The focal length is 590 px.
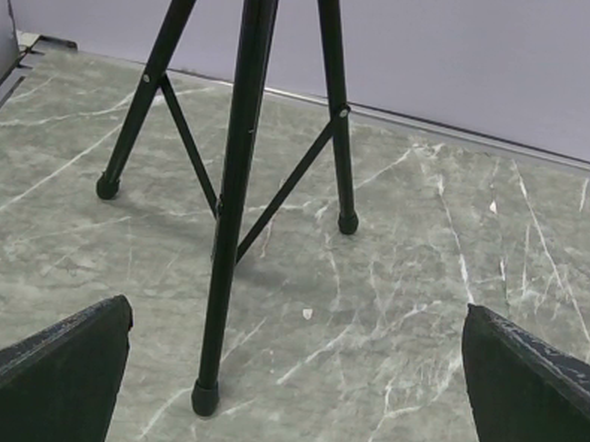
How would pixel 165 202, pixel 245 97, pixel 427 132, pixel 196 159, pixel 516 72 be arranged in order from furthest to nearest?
pixel 427 132 > pixel 516 72 > pixel 165 202 > pixel 196 159 > pixel 245 97

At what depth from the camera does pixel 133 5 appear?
25.08 inches

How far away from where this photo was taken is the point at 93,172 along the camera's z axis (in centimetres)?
54.2

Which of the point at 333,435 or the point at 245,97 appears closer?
the point at 245,97

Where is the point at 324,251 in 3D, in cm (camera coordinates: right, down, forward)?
(2.7, 2.8, 52.5)

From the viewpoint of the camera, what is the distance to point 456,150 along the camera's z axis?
2.176ft

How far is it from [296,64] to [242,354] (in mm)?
361

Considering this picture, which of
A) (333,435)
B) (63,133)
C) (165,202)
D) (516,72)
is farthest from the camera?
(516,72)

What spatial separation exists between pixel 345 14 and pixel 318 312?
0.337 meters

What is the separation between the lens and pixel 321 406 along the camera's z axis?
1.385 feet

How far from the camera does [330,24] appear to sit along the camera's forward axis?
1.159 feet

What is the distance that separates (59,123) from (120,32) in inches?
5.76

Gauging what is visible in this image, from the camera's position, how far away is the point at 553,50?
62.1 centimetres

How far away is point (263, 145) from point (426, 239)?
0.192 meters

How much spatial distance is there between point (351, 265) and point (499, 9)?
31.5cm

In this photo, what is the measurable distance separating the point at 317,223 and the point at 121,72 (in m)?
0.284

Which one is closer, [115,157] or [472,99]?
[115,157]

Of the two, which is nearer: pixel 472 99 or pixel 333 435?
pixel 333 435

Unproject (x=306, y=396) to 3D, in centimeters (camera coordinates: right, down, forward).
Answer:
(0.9, 13.0, 42.7)

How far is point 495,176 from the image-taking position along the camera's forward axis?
64.1 cm

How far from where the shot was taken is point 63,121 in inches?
22.80

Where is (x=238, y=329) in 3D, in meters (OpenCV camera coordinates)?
(-0.044, 0.085, 0.455)

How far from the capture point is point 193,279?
1.575ft
